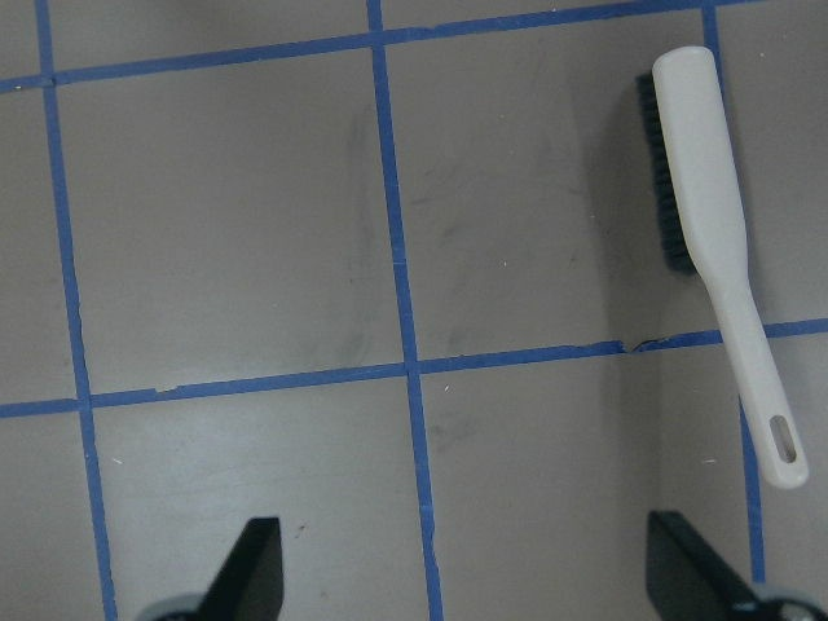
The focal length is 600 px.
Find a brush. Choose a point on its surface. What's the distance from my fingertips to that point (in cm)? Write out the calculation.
Where the fingertips would meet: at (462, 531), depth: about 16.0 cm
Brush: at (679, 96), depth: about 37.7 cm
Forward = object depth - fingertip depth = 37.7 - 16.0 = 21.7 cm
Right of the fingertips: about 15.2 cm
Down from the fingertips: about -19.3 cm
Total distance = sqrt(forward^2 + right^2 + down^2) = sqrt(21.7^2 + 15.2^2 + (-19.3)^2) = 32.8 cm
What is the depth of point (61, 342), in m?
0.44
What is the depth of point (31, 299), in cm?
44.1
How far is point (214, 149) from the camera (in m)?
0.43
